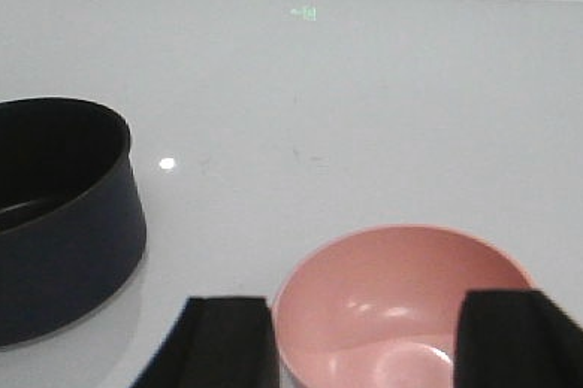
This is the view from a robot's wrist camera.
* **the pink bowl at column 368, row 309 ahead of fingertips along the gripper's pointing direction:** 26.1 cm
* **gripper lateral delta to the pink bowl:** right by 0.6 cm
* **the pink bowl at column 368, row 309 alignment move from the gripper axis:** right by 0.6 cm, down by 16.2 cm
